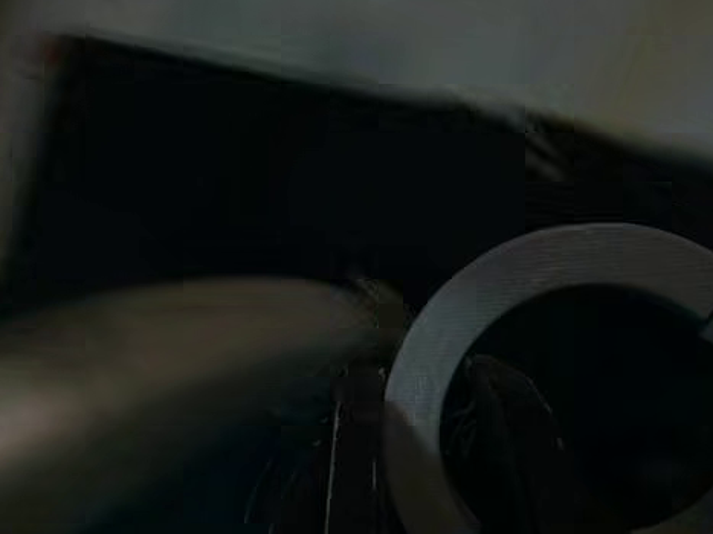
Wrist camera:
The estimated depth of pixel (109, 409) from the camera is 0.190 metres.
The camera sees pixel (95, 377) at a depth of 0.194 metres.
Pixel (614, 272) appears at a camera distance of 0.094 metres.
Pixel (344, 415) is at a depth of 0.085 metres.
